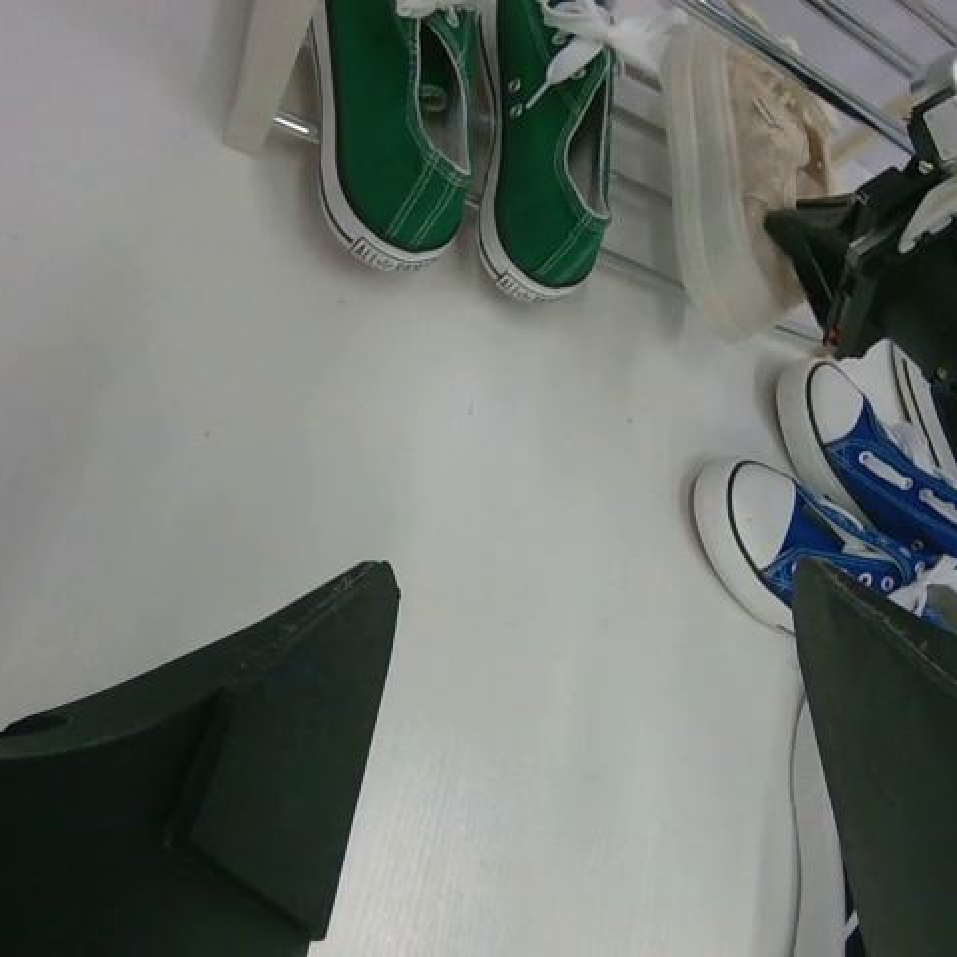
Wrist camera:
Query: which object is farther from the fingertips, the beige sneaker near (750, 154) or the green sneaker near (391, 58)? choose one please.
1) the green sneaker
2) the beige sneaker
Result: 2
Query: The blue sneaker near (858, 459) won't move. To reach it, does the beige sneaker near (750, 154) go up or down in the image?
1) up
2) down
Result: 2
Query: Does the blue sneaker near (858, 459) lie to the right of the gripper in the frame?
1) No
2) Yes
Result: 2
